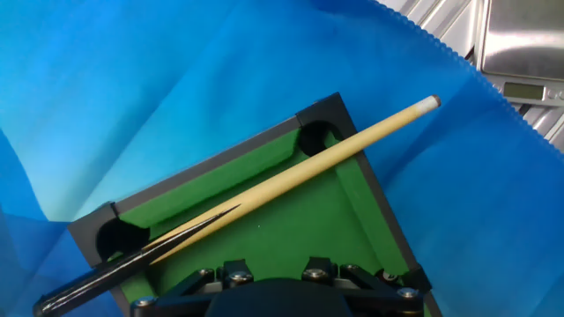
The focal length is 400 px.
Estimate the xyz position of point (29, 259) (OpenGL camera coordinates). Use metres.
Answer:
(-0.238, -0.098, -0.373)

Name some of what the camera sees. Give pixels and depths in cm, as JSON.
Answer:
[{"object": "cue", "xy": [291, 176], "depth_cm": 30.6}]

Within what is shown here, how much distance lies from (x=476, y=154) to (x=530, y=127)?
64mm

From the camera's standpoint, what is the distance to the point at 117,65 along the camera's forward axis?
364mm

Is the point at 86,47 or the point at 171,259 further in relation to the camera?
the point at 86,47

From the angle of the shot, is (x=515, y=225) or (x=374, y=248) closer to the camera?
(x=374, y=248)

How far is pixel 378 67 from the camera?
0.39 metres

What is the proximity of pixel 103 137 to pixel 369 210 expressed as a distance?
24.8cm

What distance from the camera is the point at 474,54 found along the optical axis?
0.39 meters

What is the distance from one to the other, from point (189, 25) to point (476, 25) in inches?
10.85

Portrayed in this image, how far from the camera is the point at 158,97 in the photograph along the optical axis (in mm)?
370

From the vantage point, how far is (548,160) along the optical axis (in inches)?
16.23

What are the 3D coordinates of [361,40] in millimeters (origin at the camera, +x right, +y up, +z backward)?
(74, 110, -381)

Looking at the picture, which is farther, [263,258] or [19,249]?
[19,249]

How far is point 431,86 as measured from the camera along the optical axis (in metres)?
0.39

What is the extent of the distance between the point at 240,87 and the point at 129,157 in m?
0.12

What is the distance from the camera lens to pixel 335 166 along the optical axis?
1.055 feet

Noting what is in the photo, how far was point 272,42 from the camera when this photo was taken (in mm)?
374
